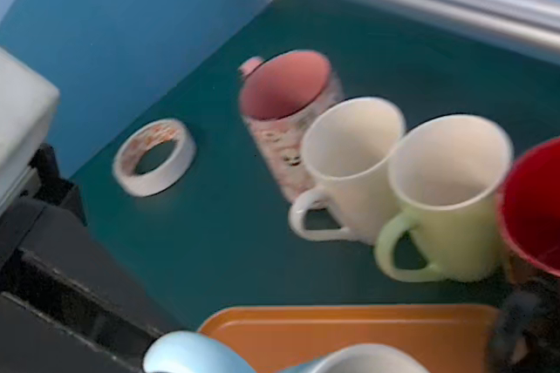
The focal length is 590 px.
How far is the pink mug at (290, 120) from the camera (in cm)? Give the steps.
True size ≈ 8.2 cm
Edges: (254, 139), (343, 94)
Size in pixels = √((343 − 254)² + (139 − 94)²) = 100 px
Depth = focal length × true size ÷ size in pixels = 590 × 8.2 ÷ 100 = 48.4 cm
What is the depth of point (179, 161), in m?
0.667
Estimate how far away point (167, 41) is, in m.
0.803
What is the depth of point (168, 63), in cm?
81.3
